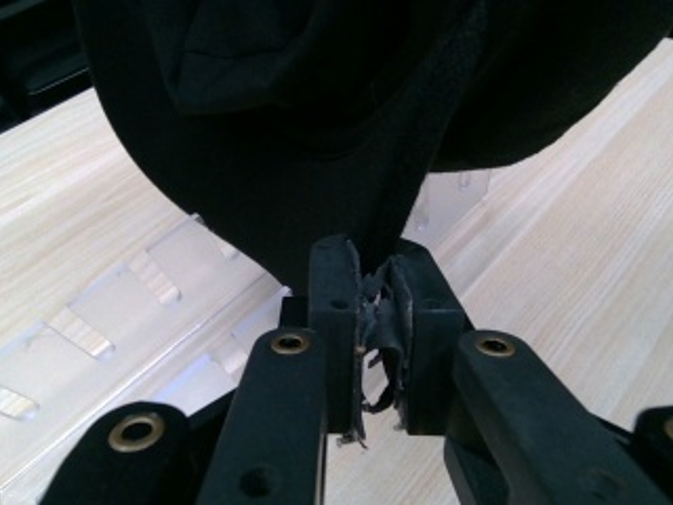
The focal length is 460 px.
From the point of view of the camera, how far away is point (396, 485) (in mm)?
197

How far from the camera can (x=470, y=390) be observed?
70 millimetres

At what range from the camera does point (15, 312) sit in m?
0.273

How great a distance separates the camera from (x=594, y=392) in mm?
210

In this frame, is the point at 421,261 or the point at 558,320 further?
the point at 558,320

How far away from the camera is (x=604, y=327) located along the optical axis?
229mm

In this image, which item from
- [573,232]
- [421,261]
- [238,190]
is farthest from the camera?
[573,232]

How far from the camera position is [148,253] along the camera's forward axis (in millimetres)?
199

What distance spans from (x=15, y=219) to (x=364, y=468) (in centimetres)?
30.0

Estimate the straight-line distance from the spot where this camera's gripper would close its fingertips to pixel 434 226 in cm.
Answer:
15.2

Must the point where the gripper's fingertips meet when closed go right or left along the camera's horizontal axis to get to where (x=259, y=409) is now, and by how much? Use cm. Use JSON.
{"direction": "left", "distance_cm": 1.8}

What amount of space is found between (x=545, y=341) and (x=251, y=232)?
15.4 cm

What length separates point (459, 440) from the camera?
0.079 metres

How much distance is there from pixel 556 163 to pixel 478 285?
0.117 metres

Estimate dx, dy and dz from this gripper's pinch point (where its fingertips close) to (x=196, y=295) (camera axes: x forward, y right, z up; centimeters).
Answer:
(12.0, -7.9, -1.5)

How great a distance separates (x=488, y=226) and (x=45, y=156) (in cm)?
35.2

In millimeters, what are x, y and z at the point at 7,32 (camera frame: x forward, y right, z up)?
(916, -675, 451)

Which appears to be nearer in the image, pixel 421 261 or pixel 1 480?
pixel 421 261

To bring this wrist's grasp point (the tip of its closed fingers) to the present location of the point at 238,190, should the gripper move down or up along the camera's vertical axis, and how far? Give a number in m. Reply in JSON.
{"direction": "up", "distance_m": 0.032}

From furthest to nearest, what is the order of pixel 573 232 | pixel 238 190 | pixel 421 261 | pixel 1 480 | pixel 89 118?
pixel 89 118 → pixel 573 232 → pixel 1 480 → pixel 238 190 → pixel 421 261

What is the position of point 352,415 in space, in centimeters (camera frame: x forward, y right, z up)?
(8.3, 0.3, -3.0)

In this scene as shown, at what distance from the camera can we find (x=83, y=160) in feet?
1.187

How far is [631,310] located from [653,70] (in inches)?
9.38

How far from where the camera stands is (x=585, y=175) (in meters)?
0.296

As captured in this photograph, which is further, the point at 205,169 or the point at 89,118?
the point at 89,118

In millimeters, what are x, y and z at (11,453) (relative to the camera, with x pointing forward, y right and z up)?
(201, -146, -90)

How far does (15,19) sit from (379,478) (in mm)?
1143
